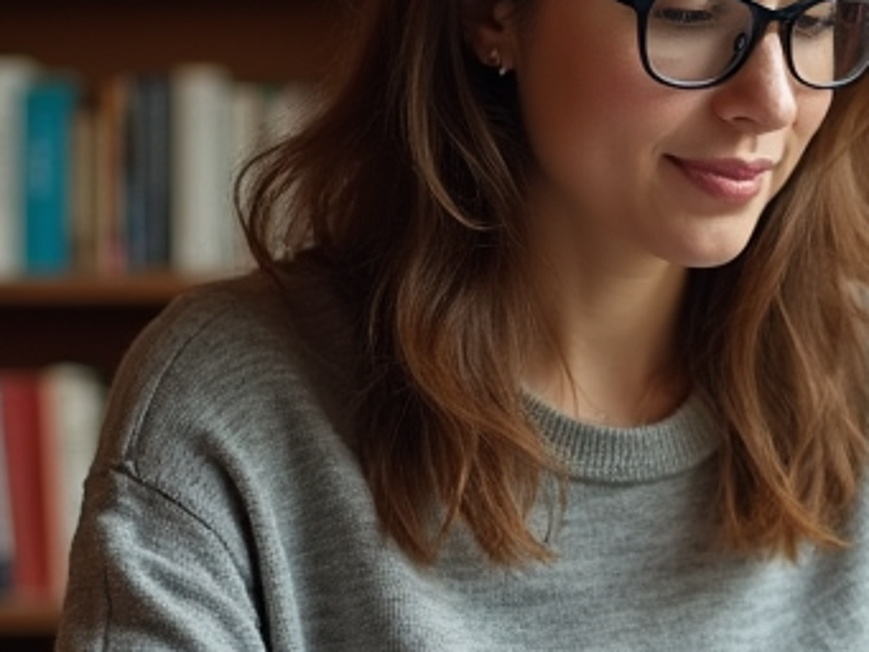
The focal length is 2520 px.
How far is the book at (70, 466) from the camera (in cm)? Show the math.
Endpoints: (60, 365), (60, 595)
Physical size ≈ 27.4 cm
Size in the image = 595 − 365 = 230 px
Depth = focal length × physical size ÷ size in the image = 2520 × 27.4 ÷ 230 = 300.2 cm
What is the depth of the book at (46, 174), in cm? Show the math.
Endpoints: (51, 73), (44, 276)
Physical size ≈ 24.2 cm
Size in the image = √((51 − 44)² + (276 − 73)²) = 203 px
Depth = focal length × physical size ÷ size in the image = 2520 × 24.2 ÷ 203 = 300.4 cm
